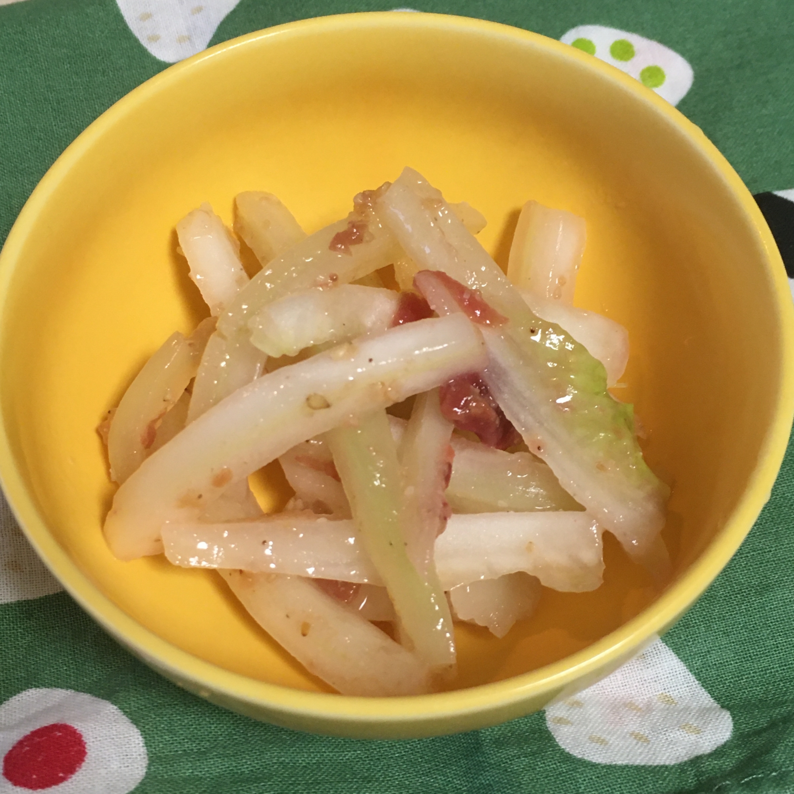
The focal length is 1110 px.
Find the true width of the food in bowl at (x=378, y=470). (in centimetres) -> 7.4
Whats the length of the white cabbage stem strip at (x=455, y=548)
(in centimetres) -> 5.9
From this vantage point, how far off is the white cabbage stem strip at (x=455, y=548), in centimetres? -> 15.0
